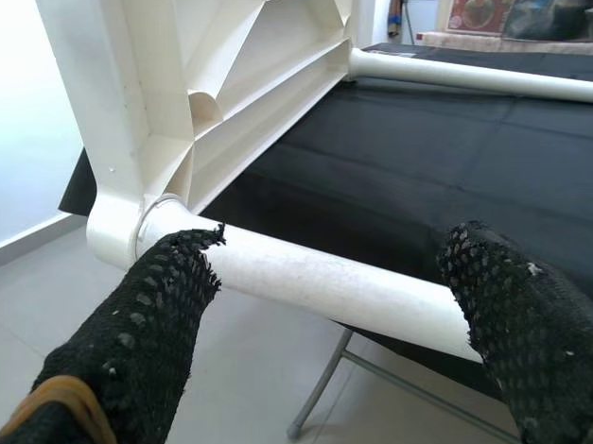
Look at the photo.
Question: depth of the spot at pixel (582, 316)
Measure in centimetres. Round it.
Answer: 6

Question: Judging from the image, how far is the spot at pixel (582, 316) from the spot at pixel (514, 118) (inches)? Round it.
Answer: 18

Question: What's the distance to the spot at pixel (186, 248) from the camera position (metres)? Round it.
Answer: 0.09

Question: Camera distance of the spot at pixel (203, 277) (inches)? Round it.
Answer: 4

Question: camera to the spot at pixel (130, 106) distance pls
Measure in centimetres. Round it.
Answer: 22

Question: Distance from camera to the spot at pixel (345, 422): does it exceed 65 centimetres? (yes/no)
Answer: yes

